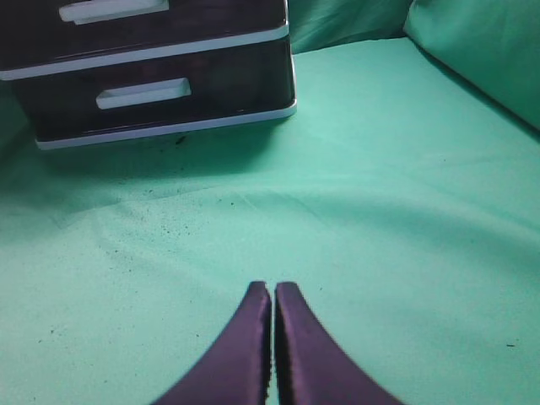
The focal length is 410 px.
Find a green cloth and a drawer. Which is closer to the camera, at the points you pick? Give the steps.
Green cloth: at (391, 198), depth ~ 32.3 cm
Drawer: at (179, 93), depth ~ 43.7 cm
Compare the depths: 32.3 < 43.7
Closer to the camera: green cloth
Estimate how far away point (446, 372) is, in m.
0.21
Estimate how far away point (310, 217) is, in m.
0.32
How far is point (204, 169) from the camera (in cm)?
41.2
